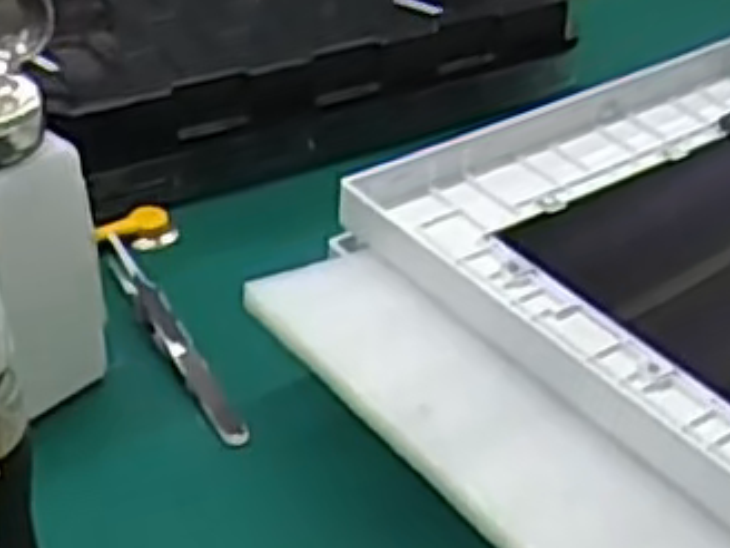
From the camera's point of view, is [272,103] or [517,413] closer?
[517,413]

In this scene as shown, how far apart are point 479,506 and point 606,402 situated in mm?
61

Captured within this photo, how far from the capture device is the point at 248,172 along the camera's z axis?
2.019 feet

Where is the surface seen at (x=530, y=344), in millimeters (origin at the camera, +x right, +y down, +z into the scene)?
(57, 24, 459)

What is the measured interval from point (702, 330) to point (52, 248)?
101.8cm

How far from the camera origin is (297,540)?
42.9 cm

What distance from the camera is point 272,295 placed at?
477 mm

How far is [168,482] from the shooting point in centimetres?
46.0

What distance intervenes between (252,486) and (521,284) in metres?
0.126

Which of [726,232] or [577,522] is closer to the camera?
[577,522]

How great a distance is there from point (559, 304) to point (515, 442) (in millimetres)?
78

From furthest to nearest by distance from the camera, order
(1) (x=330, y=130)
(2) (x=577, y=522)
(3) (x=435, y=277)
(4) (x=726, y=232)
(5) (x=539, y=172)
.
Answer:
(4) (x=726, y=232), (1) (x=330, y=130), (5) (x=539, y=172), (3) (x=435, y=277), (2) (x=577, y=522)

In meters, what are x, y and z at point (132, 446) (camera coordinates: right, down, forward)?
(-0.083, 0.062, 0.477)

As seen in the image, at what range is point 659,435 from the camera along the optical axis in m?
0.424

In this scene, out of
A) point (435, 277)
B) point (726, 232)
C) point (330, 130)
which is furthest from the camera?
point (726, 232)

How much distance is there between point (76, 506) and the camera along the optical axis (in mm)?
446

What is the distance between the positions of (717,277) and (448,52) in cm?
74.2

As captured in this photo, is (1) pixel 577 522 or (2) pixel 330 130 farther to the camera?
(2) pixel 330 130

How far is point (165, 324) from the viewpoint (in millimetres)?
515

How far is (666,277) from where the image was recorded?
4.346 feet

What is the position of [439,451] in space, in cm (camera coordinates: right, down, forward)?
(2.4, 5.6, 42.4)

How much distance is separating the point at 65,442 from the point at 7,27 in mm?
148

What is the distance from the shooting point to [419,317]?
0.471 metres
